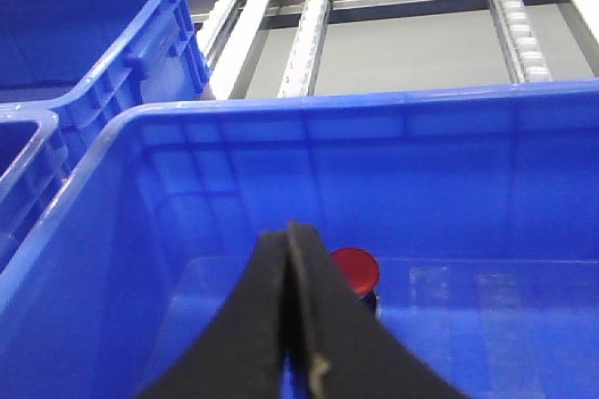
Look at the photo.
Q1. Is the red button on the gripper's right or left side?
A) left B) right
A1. B) right

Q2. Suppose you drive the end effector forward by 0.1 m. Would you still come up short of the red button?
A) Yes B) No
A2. A) Yes

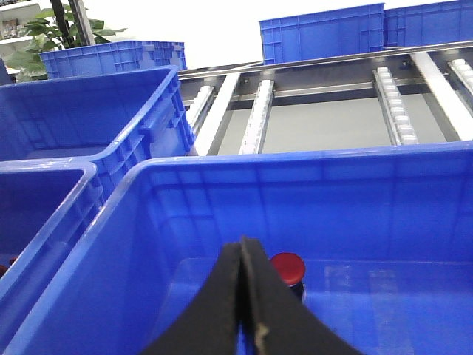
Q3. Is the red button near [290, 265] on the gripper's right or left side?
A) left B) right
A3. B) right

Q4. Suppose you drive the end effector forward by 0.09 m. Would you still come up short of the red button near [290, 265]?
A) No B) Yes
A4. B) Yes

